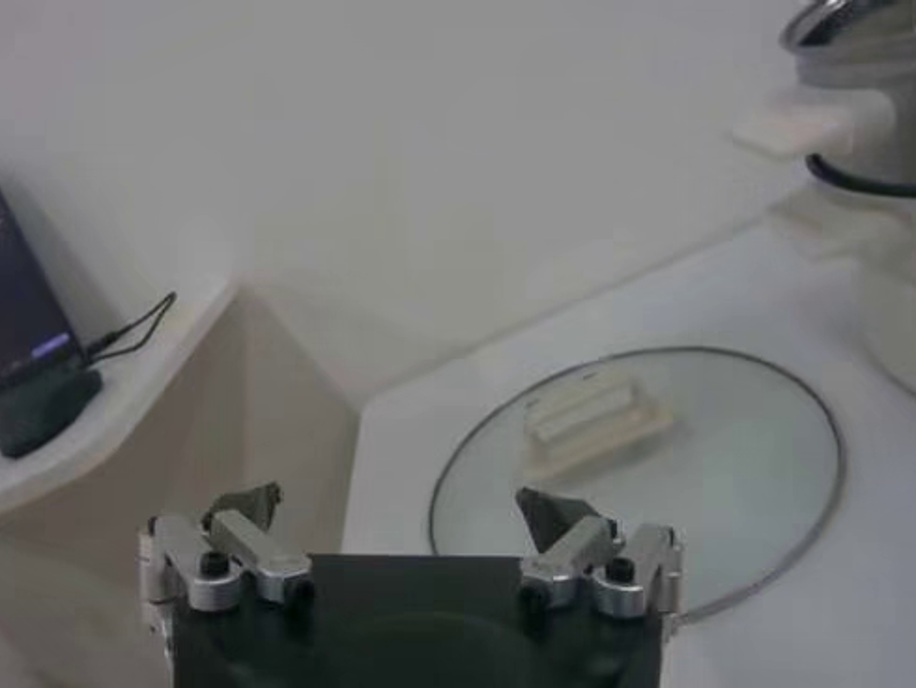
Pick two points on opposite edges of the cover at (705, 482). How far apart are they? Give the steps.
Actual size: about 27.6 cm
Edge pixels: (478, 424), (830, 515)
Size in the image = sqrt((830 - 478)^2 + (515 - 424)^2) = 364 px
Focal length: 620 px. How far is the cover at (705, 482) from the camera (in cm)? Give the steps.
Distance = focal length * actual size / size in the image = 620 * 27.6 / 364 = 47.0 cm
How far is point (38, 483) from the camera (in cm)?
42.1
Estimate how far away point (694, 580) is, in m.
0.34
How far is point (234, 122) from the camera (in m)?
0.63
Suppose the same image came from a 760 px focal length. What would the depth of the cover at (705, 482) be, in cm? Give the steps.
Distance = focal length * actual size / size in the image = 760 * 27.6 / 364 = 57.6 cm
